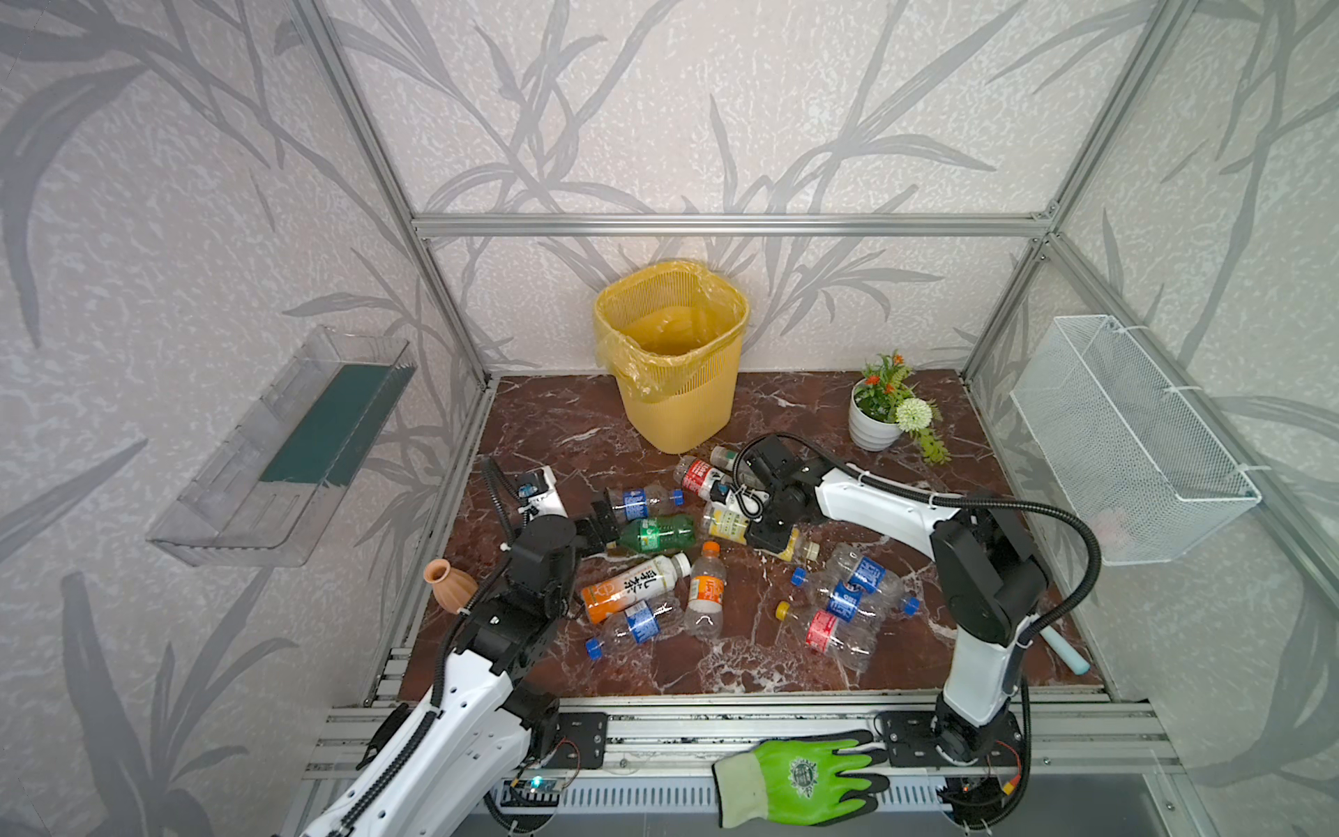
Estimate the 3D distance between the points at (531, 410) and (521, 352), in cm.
15.9
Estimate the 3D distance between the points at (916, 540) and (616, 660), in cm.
53.1
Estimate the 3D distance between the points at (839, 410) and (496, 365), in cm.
82.3
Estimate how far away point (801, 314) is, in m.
1.156
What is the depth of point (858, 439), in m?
1.067
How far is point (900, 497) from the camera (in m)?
0.577
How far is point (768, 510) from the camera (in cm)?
79.0
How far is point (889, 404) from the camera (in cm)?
99.2
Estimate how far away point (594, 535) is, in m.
0.691
